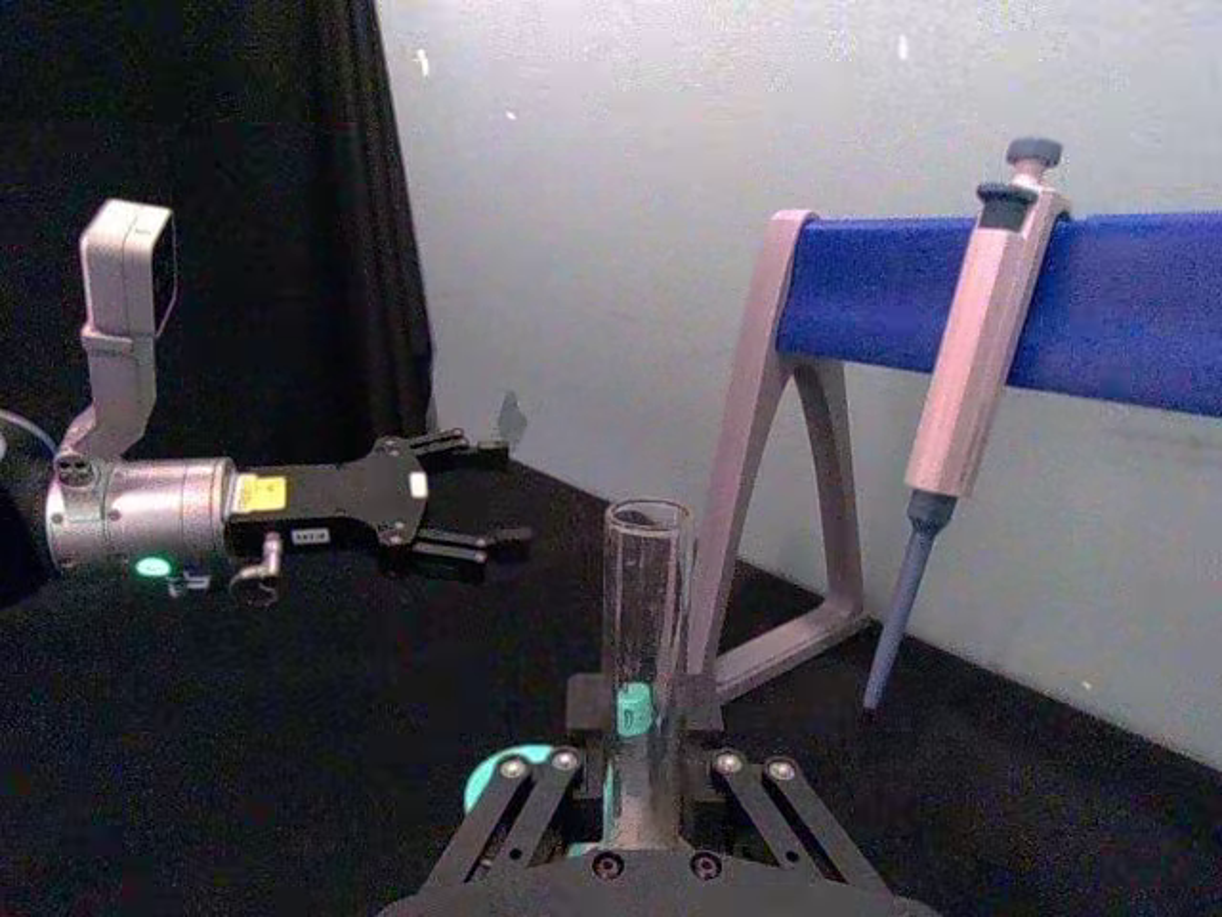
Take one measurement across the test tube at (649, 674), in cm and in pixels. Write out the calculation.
Physical span: about 1.4 cm
Opposite edges: (606, 673), (680, 675)
Apparent span = sqrt((680 - 606)^2 + (675 - 673)^2) = 74 px
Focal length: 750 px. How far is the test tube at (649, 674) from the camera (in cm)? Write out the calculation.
Distance = focal length * physical span / apparent span = 750 * 1.4 / 74 = 14.2 cm
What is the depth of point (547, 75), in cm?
69.8
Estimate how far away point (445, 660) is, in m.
0.488
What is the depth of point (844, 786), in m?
0.371
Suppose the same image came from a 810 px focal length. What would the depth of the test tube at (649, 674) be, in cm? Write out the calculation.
Distance = focal length * physical span / apparent span = 810 * 1.4 / 74 = 15.3 cm
